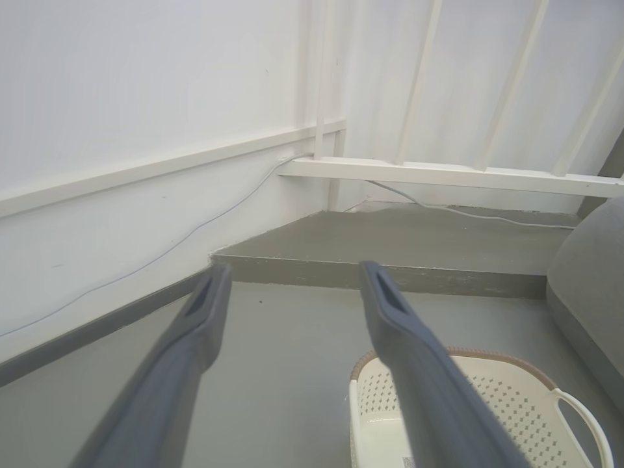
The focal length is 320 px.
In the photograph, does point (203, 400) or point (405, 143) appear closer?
point (203, 400)

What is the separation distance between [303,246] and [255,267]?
0.446 feet

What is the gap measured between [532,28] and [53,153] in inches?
34.67

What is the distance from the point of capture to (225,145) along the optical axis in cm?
64.4

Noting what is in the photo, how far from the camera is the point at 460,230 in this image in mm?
944

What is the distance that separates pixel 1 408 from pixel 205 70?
695 millimetres

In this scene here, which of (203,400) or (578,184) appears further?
(578,184)

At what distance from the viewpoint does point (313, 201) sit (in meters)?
0.953

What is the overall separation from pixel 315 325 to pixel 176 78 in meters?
0.553

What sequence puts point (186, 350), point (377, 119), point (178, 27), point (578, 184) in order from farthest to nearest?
1. point (377, 119)
2. point (578, 184)
3. point (178, 27)
4. point (186, 350)

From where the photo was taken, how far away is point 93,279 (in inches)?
22.70

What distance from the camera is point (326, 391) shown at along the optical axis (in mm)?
571

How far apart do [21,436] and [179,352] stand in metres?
0.663

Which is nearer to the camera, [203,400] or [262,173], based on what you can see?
[203,400]

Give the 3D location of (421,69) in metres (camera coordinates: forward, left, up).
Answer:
(0.679, -0.232, 0.346)

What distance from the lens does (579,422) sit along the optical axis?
538 millimetres

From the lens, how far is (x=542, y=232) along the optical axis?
3.169ft

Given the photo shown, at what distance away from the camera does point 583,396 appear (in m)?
0.584

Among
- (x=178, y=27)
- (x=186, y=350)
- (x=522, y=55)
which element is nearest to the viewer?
(x=186, y=350)

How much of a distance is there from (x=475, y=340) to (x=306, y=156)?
0.579m

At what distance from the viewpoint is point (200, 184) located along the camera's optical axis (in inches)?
25.66

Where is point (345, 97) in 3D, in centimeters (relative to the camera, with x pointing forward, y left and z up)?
(86.0, -9.1, 36.3)

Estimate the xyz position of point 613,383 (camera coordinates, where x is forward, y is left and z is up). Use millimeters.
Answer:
(528, -528, -262)
